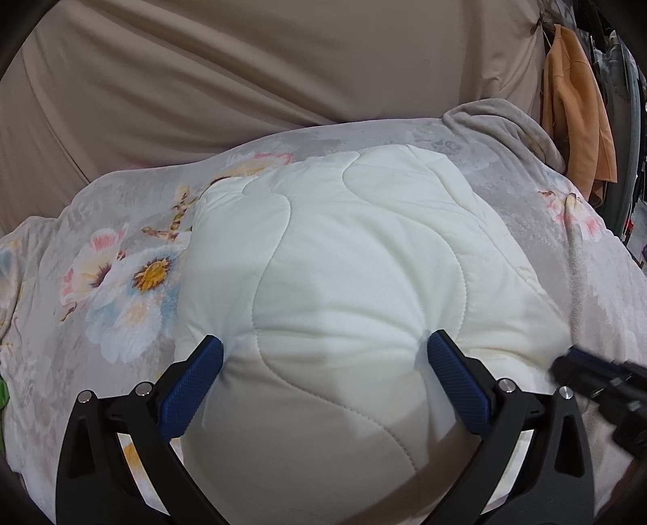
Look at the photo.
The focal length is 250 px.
the point at column 426, row 134 vs the point at column 503, row 353, which is further away
=> point at column 426, row 134
Measure how far the point at column 503, row 353 and the point at column 516, row 282 are from each other. Use centimeters. Just the number.
=> 4.4
From where this photo was taken, how far away is the point at column 441, row 115, in centimeters? Just the number.
=> 51.7
Taking depth into account, what's the distance between the point at column 240, row 67 and the point at column 426, row 134, in centimeters? Just the number.
=> 41.0
Say the depth of the point at column 394, row 129. Use centimeters. Just the number.
=> 47.8
Estimate, in the real 3D scene, the distance from the point at column 432, row 137 to the point at column 441, row 115. Use centimeters. Just the number.
=> 15.0
Range to the point at column 516, row 282, in centimeters? Just the number.
=> 11.2
